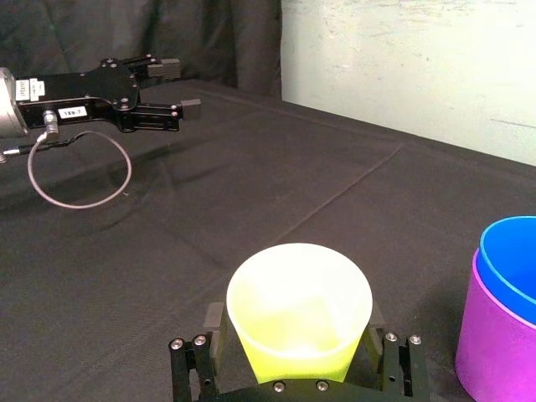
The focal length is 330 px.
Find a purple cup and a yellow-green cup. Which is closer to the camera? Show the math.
Purple cup: at (496, 355), depth: about 15.0 cm
Yellow-green cup: at (300, 299), depth: about 17.8 cm
Comparison: 15.0 < 17.8
Closer: purple cup
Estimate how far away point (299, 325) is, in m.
0.182
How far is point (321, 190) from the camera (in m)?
0.368
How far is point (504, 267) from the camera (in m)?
0.177
